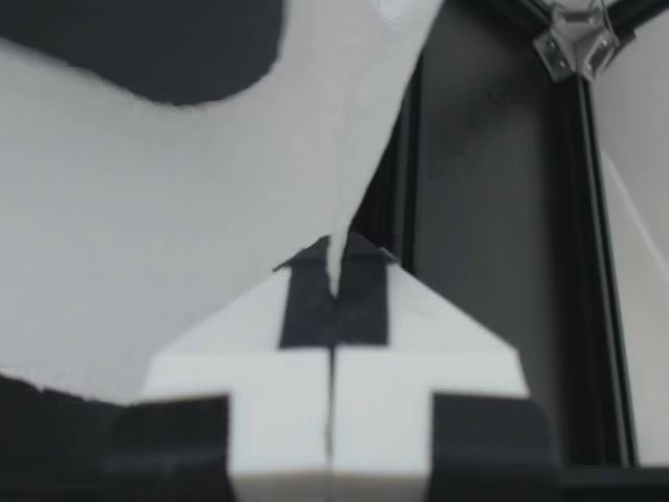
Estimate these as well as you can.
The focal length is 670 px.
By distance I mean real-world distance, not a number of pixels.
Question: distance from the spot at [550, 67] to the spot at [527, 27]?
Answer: 3.4 centimeters.

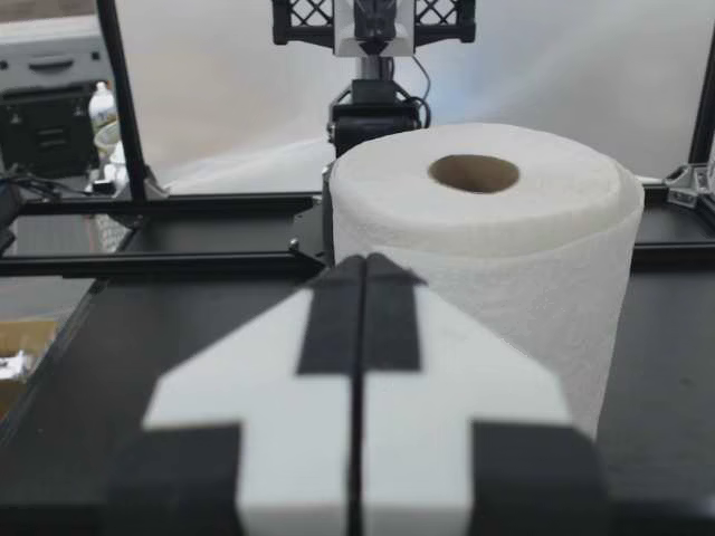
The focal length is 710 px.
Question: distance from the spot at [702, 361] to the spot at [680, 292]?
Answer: 13.4 centimeters.

